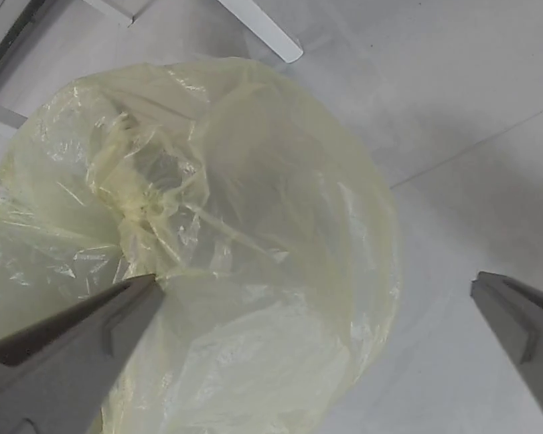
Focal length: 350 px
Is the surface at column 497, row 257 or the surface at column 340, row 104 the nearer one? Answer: The surface at column 497, row 257
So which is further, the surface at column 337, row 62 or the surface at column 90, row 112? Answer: The surface at column 337, row 62
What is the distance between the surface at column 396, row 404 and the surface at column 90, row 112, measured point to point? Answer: 31.4cm
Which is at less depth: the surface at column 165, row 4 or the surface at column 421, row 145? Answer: The surface at column 421, row 145
